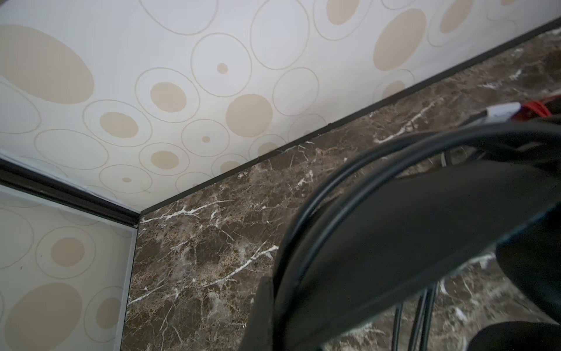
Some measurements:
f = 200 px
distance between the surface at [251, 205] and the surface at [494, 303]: 400 millimeters
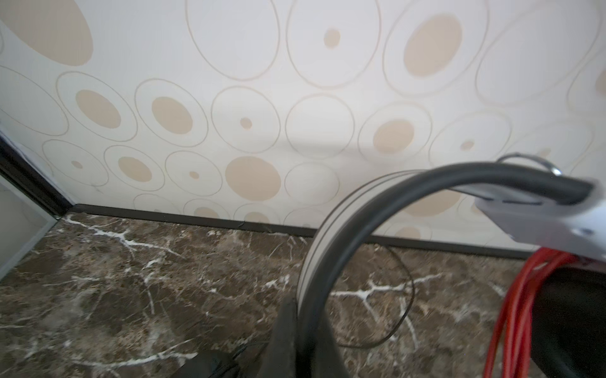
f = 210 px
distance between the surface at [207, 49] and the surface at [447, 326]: 514 millimeters
